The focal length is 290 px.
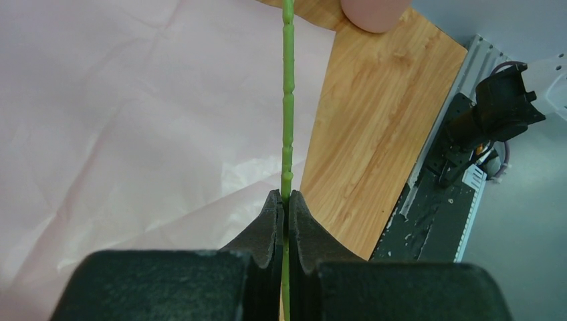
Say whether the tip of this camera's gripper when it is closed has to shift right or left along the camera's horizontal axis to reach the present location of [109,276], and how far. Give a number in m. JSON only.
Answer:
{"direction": "left", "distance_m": 0.018}

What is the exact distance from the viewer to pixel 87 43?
1.302 feet

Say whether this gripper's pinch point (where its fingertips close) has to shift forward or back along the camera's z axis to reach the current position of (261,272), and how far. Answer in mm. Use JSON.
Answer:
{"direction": "back", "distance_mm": 110}

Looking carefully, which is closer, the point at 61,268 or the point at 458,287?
the point at 458,287

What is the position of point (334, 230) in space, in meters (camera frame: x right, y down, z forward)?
(0.064, 0.093, 0.403)

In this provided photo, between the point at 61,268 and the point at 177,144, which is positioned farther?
the point at 177,144

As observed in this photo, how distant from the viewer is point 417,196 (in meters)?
0.460

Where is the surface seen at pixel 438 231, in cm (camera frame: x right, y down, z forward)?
(23.2, 10.5, 44.3)

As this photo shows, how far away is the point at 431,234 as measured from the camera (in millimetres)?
438

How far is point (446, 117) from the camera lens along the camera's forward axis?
53.3 cm

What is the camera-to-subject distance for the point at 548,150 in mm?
589

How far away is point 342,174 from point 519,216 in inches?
13.48

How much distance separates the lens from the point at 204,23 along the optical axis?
464 mm

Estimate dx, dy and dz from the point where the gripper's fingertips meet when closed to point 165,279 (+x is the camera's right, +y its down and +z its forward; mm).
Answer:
(-12, -5, -118)

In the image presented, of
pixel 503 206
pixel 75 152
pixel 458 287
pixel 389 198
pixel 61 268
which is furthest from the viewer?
pixel 503 206

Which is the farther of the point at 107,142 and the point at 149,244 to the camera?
the point at 107,142

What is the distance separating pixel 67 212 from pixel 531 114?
0.594 m

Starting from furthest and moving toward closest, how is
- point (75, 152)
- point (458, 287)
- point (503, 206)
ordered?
point (503, 206), point (75, 152), point (458, 287)

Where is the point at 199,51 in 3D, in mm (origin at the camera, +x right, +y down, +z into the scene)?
(-137, -173, 443)

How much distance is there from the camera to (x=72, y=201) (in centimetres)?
32.6

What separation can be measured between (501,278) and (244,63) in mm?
527

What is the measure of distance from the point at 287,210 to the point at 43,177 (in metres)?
0.349

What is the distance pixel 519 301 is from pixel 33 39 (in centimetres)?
79.3

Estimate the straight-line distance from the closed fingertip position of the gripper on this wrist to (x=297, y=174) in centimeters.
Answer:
26.7

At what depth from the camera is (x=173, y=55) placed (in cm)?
42.7

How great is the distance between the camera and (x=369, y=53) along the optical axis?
546mm

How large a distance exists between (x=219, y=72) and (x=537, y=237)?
1.984ft
